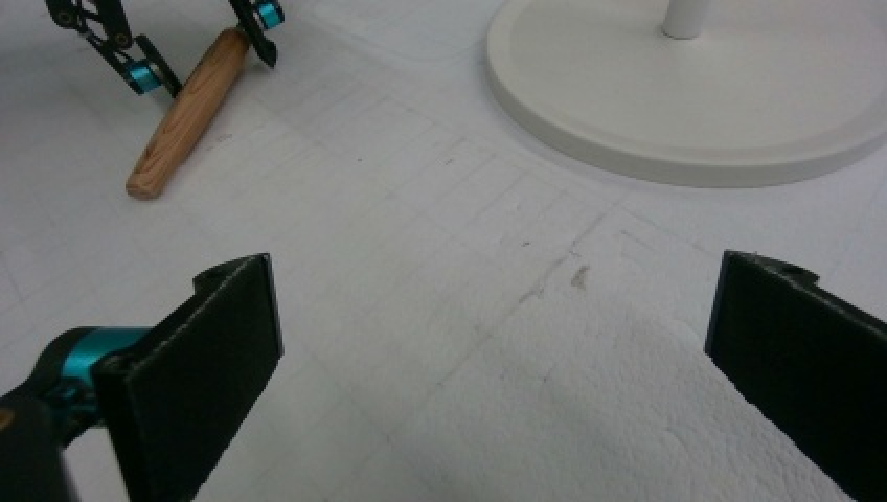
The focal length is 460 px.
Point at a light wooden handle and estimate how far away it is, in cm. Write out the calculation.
Pixel: (201, 95)
Endpoints: (172, 104), (205, 125)
Size in pixels = sqrt((205 - 172)^2 + (125 - 104)^2) = 39 px
Actual size ≈ 1.9 cm
Distance from the camera = focal length * actual size / size in pixels = 460 * 1.9 / 39 = 22.4 cm
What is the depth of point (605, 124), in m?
0.20
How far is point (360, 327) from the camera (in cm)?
15.9
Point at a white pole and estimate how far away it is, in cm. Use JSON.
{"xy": [683, 26], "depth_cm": 22.9}
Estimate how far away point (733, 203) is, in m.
0.17
